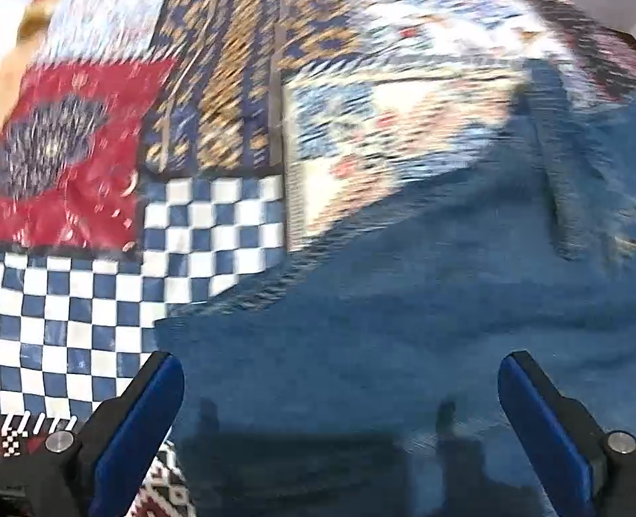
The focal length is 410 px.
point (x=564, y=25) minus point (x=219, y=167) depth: 0.112 m
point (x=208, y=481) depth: 0.163 m
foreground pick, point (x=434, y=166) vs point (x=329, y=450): point (x=329, y=450)
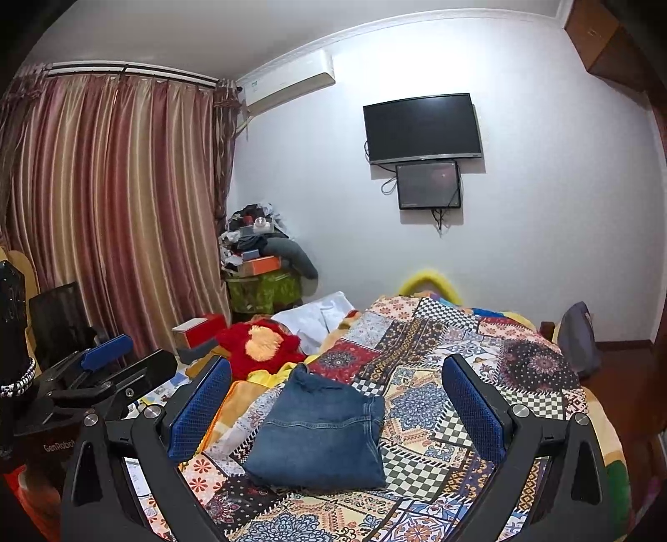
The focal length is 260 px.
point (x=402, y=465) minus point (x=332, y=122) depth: -1.338 m
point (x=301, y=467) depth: 0.295 m
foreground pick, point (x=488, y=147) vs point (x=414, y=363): point (x=414, y=363)
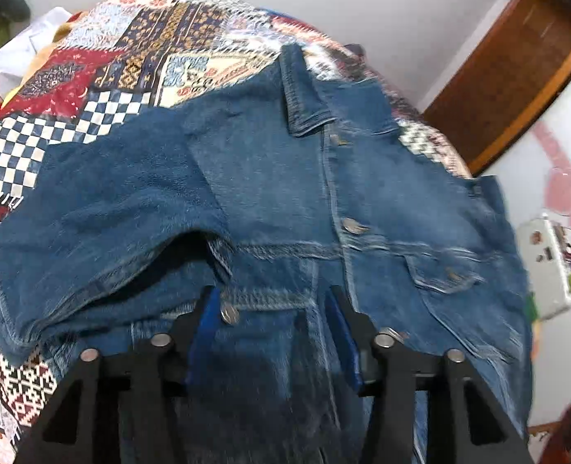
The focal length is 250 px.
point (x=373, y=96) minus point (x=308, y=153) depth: 0.060 m
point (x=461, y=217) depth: 0.300 m
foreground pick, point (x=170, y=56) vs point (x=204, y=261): point (x=204, y=261)
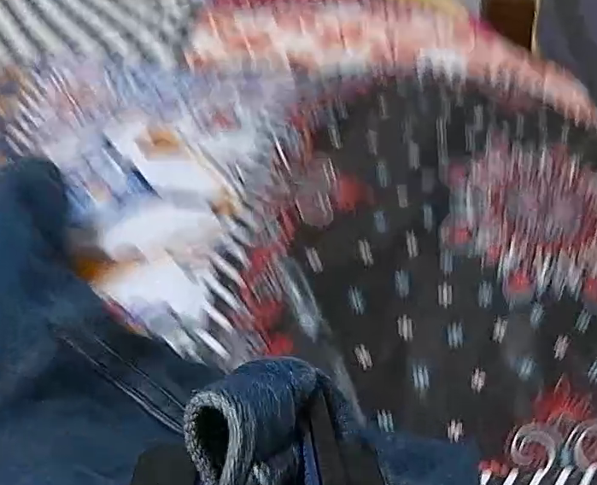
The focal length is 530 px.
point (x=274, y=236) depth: 0.226 m
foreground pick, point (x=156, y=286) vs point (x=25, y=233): point (x=25, y=233)
